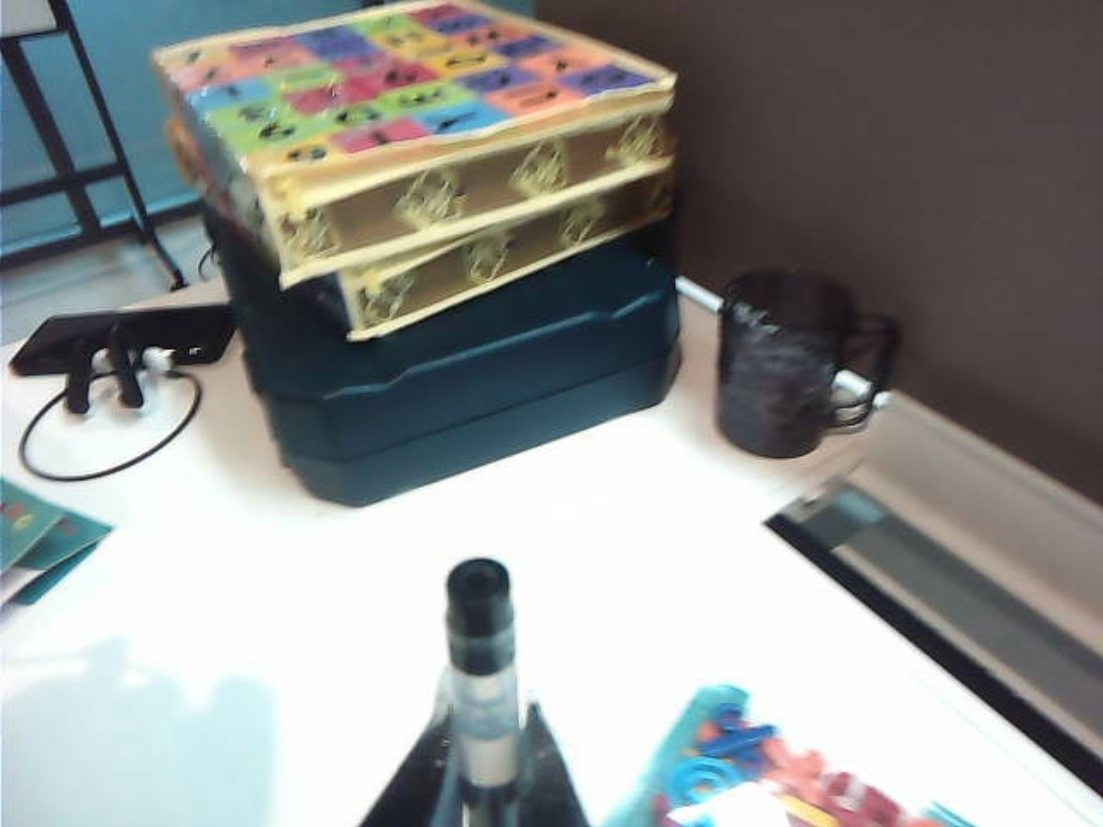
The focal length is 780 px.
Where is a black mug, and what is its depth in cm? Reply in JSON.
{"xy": [795, 328], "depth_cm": 47.9}
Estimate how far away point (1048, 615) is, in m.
0.41
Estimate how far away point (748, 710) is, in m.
0.37
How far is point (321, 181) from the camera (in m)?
0.41
